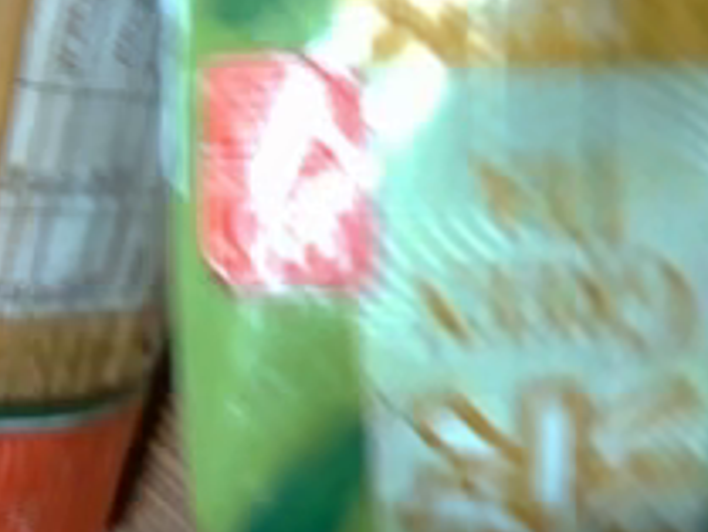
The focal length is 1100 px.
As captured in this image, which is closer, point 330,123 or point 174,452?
point 330,123

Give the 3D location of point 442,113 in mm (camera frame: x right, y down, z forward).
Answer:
(6, -10, 72)

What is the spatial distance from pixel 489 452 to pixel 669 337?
1.5cm

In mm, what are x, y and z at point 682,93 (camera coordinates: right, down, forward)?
(21, -11, 70)

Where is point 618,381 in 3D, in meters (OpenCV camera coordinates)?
(0.018, 0.008, 0.074)

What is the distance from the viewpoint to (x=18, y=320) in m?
0.145

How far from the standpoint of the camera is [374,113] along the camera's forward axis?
7.3 cm

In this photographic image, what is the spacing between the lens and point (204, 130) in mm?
79

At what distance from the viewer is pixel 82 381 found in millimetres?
157

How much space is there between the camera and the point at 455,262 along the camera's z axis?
2.91 inches

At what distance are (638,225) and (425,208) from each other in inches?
0.56

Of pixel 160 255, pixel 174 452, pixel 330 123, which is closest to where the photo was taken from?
pixel 330 123

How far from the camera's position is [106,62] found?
127mm

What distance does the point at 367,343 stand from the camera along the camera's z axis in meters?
0.076

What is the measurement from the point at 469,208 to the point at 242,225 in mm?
16

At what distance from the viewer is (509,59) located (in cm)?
7.1

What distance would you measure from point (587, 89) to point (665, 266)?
0.042ft

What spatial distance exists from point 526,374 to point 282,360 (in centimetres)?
1.7

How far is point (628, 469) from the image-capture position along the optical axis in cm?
7.5

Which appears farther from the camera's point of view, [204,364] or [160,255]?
[160,255]

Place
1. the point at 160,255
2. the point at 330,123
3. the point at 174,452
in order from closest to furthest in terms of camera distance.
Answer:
the point at 330,123, the point at 160,255, the point at 174,452

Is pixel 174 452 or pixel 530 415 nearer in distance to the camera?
pixel 530 415
